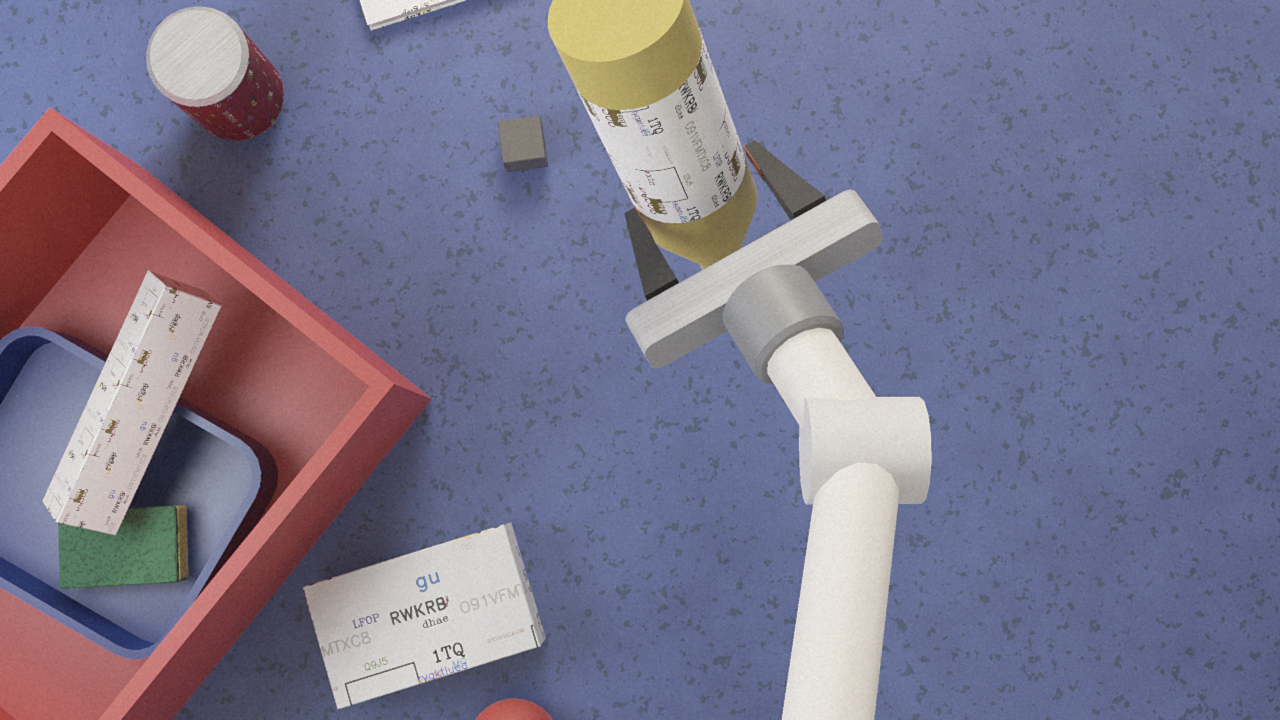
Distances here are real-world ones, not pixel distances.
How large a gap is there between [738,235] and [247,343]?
43.3cm

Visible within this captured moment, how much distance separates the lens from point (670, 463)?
108.8 centimetres

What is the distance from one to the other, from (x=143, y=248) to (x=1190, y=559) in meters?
0.855

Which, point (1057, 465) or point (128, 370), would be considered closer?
point (128, 370)

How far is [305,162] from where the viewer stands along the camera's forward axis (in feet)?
3.636

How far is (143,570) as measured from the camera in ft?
3.429

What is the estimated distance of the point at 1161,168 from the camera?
3.640ft

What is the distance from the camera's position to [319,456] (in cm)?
91.8

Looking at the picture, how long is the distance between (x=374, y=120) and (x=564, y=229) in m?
0.176

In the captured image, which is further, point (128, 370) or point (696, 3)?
point (696, 3)

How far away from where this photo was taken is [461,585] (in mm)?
1021

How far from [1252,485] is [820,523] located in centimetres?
54.3

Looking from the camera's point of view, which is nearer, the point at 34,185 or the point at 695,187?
the point at 695,187

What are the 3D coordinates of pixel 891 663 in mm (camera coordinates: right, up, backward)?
(194, -234, -1075)

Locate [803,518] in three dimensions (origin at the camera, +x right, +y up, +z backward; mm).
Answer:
(127, -123, -1084)

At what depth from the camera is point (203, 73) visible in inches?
39.45

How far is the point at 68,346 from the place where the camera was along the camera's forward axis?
104.2cm
